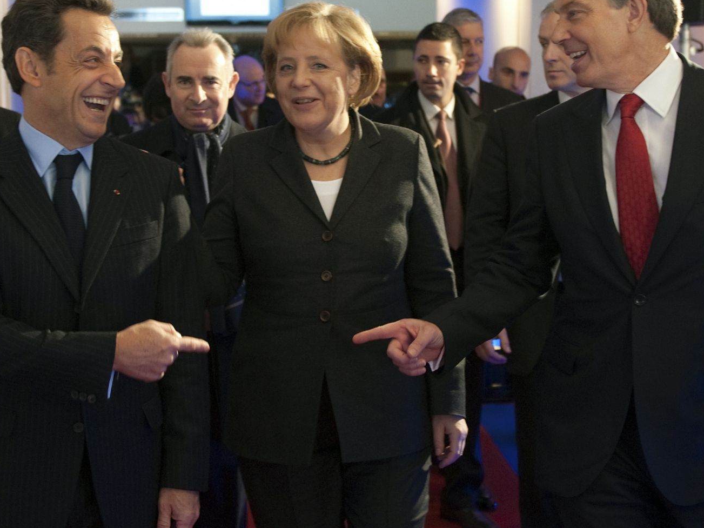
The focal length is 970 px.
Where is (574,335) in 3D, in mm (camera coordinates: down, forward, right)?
(157, 2129, 489)

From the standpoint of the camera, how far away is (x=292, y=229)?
230 cm

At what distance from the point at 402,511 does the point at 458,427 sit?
0.85 ft

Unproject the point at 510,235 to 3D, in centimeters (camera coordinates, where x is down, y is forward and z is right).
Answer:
(-7, 231, 38)

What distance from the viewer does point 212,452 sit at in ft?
10.4

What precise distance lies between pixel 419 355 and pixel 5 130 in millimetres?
2335

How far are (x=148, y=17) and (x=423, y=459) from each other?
1405 centimetres

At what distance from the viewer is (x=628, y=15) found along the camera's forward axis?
6.69 ft

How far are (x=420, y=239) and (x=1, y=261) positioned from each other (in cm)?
100

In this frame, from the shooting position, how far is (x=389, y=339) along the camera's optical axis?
234 cm

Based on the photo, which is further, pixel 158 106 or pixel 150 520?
pixel 158 106

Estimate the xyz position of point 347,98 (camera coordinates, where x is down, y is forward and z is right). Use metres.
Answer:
(-0.42, 2.42, -0.01)

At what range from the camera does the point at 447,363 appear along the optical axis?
7.23ft

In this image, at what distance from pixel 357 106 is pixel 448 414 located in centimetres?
82

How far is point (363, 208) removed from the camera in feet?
7.64

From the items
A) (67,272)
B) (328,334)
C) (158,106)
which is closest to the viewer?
(67,272)

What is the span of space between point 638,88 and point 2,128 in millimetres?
2634

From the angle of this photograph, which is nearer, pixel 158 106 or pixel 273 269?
pixel 273 269

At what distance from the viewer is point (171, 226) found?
2061 mm

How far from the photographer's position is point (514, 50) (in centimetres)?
586

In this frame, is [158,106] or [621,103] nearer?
[621,103]

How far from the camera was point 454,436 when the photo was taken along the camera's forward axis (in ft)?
8.08

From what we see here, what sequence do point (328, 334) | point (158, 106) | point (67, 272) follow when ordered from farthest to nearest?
1. point (158, 106)
2. point (328, 334)
3. point (67, 272)
